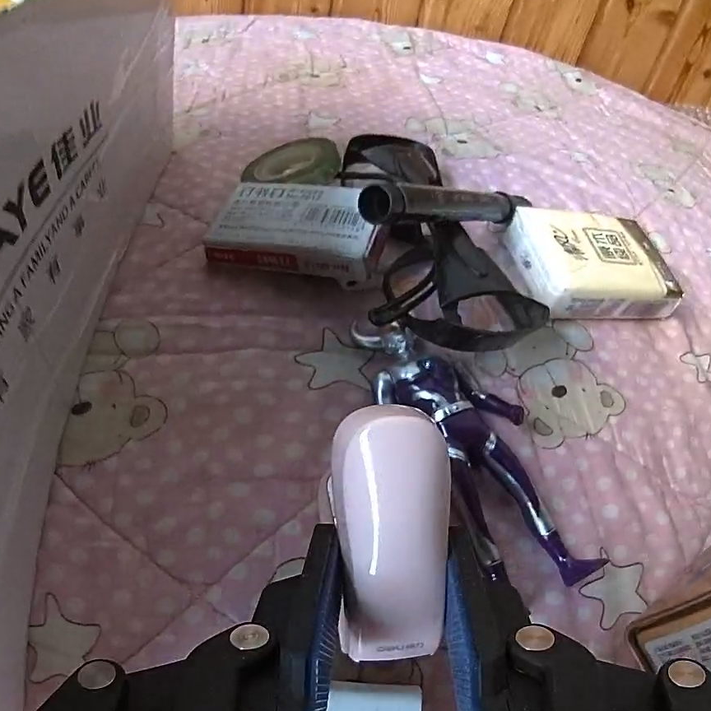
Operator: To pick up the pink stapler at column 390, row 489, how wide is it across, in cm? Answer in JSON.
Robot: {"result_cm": 2.4}
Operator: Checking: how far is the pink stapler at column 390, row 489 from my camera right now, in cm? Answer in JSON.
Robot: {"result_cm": 10.9}
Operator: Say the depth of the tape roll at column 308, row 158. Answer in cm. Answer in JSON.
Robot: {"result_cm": 21.9}
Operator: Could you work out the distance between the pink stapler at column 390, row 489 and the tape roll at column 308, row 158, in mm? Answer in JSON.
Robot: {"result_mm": 179}
